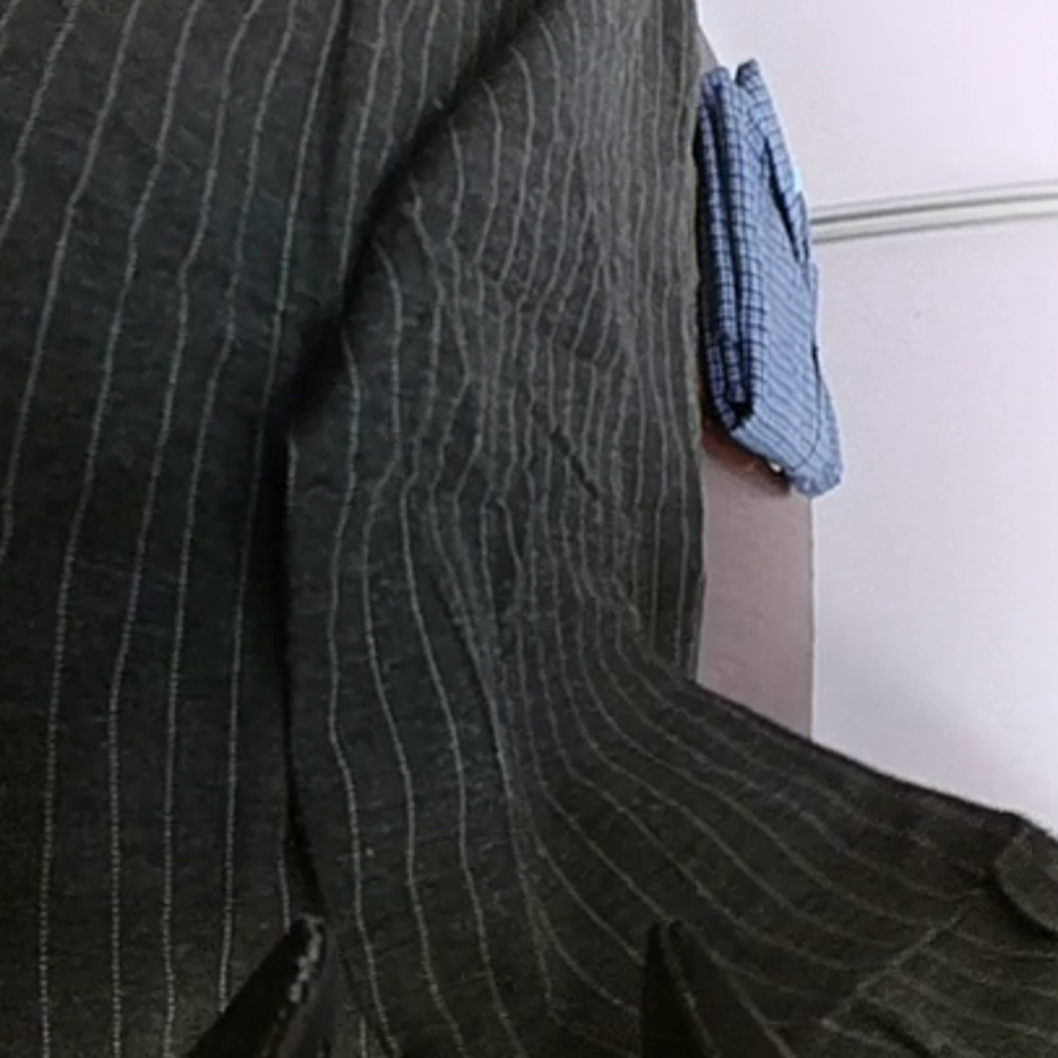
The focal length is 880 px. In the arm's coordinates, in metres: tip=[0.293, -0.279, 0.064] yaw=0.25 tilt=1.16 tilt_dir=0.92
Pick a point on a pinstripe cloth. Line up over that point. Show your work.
Pinstripe cloth: pixel (162, 423)
Spot straight below the gripper: (181, 887)
Error right in the image ≈ -0.009 m
Error up in the image ≈ 0.070 m
Image right, in the arm's axes = (cos(yaw), sin(yaw)) = (cos(0.25), sin(0.25)) = (0.969, 0.247)
Image up, in the arm's axes = (-sin(yaw), cos(yaw)) = (-0.247, 0.969)
Move = error right · image right + error up · image up = -0.009 · (0.969, 0.247) + 0.070 · (-0.247, 0.969) = (-0.026, 0.066) m
Goal = tip + move = (0.293, -0.279) + (-0.026, 0.066) = (0.267, -0.213) m
Distance to move = √((-0.026)² + 0.066²) = 0.071 m
Already lined up (within 0.02 m)? 0.071 ≥ 0.02, so no
